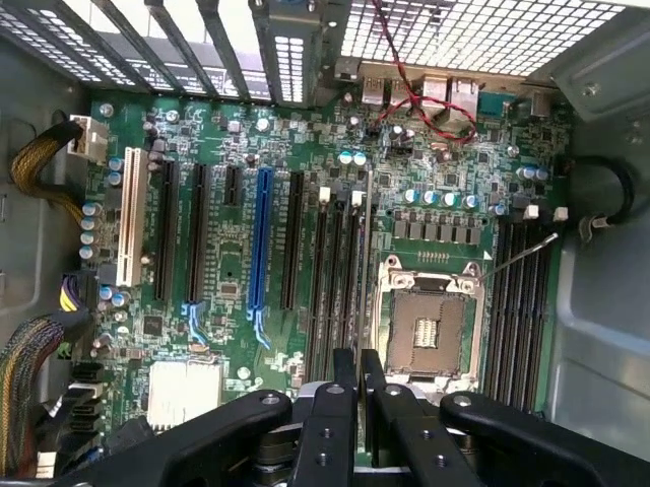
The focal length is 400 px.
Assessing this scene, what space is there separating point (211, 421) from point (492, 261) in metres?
0.233

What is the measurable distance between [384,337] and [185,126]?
0.631 feet

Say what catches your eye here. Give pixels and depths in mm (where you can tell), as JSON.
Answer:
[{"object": "open processor socket", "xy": [432, 320], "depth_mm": 273}, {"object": "motherboard", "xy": [224, 336], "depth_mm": 266}, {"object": "ram", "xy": [363, 268]}]

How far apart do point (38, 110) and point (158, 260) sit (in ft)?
0.346

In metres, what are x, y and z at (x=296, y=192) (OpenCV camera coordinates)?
(-0.018, -0.036, 0.256)

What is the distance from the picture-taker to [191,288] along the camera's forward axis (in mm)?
255

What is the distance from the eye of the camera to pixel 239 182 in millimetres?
254

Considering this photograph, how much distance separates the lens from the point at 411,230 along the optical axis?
0.264 meters

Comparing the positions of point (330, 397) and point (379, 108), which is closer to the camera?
point (330, 397)

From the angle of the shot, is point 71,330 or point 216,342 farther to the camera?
point 216,342

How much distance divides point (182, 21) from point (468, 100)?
0.165m

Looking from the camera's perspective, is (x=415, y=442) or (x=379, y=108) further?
(x=379, y=108)

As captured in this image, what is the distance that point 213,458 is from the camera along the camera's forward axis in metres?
0.087

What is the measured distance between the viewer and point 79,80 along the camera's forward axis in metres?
0.242

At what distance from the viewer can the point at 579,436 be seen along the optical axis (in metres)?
0.086

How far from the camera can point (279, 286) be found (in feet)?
0.876

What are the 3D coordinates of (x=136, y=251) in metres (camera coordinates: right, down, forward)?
(-0.118, 0.002, 0.250)

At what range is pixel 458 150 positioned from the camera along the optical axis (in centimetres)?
27.1
